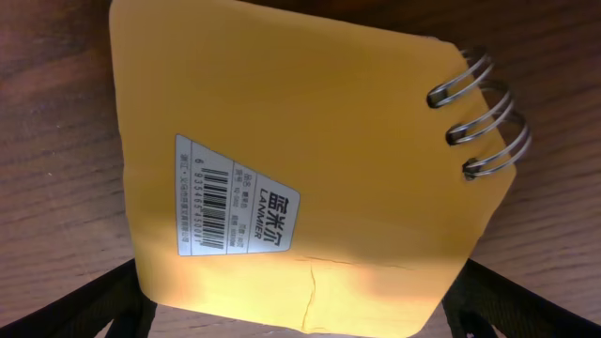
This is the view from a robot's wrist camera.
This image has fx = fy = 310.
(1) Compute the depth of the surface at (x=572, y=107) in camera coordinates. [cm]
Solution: Its depth is about 7.0 cm.
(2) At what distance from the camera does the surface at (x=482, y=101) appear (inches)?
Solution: Depth: 2.2 in.
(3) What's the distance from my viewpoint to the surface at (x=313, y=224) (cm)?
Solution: I'd estimate 6.5 cm.
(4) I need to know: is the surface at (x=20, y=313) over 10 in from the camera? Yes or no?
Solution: No
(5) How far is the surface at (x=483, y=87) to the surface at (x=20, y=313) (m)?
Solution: My estimate is 0.163 m.
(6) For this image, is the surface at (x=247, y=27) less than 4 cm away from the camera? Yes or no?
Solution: No
